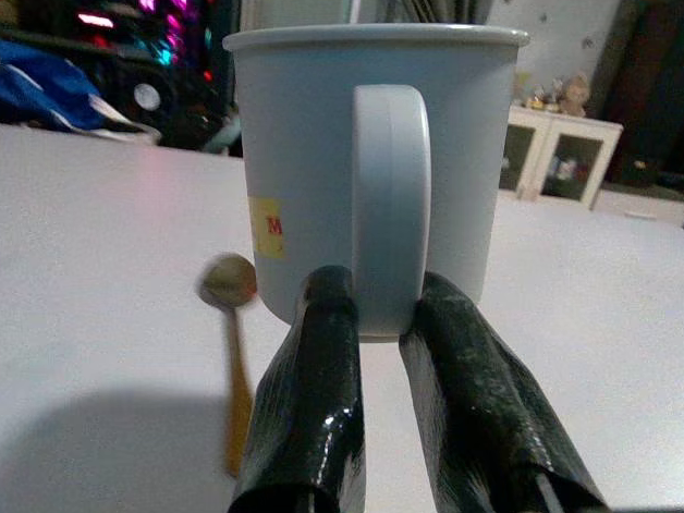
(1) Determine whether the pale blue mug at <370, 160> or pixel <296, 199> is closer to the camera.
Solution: pale blue mug at <370, 160>
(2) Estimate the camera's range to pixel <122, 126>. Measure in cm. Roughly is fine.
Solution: 82
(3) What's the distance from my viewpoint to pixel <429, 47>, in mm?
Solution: 97
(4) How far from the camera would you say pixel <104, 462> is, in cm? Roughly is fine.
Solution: 17
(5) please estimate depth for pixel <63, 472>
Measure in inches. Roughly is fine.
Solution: 6
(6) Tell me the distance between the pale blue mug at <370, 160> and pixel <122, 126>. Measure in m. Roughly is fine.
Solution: 0.88
